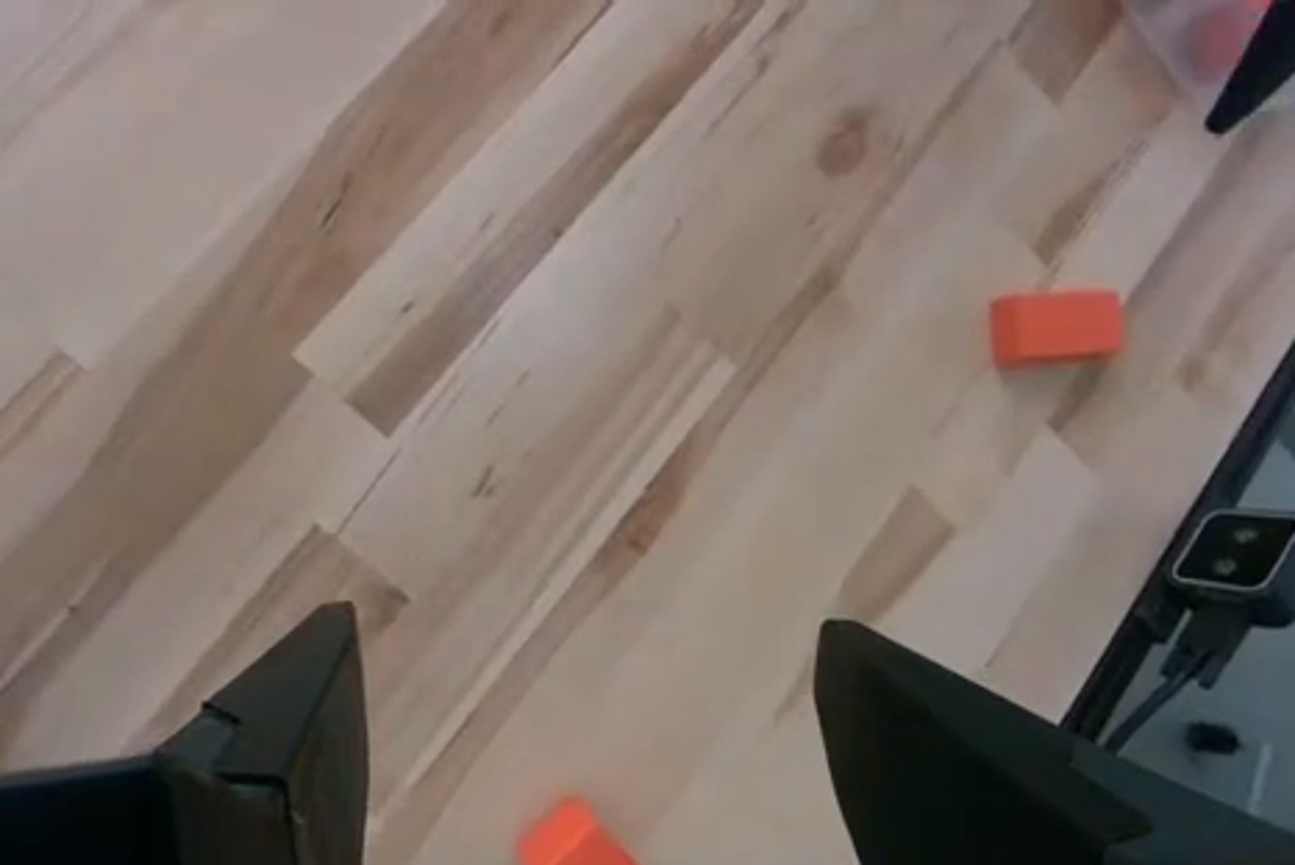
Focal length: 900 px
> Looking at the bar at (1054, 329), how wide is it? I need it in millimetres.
Approximately 32 mm.
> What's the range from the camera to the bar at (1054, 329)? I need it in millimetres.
Somewhere near 393 mm.
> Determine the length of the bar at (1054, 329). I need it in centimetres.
I'd guess 6 cm.
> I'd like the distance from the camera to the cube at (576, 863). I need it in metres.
I'd say 0.32 m.
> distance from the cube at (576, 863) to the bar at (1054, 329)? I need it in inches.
Around 12 in.
